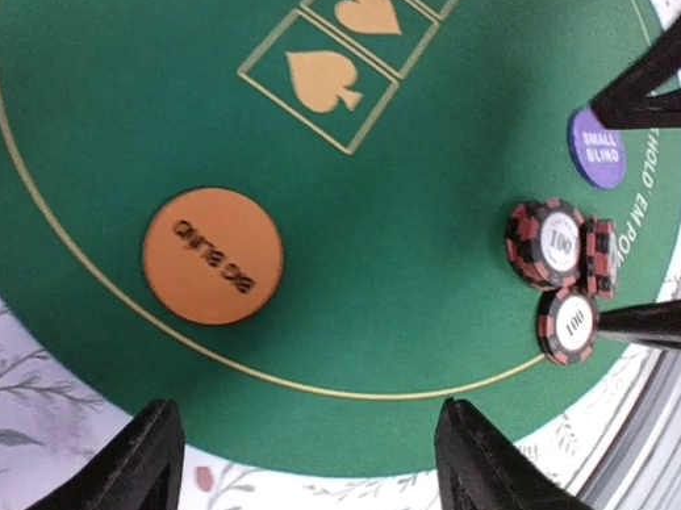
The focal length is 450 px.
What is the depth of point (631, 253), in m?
0.211
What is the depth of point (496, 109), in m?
0.202
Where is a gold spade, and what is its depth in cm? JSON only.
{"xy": [322, 75], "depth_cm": 18.3}
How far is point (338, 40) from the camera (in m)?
0.188
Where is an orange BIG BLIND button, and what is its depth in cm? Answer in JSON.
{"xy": [212, 243], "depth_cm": 15.6}
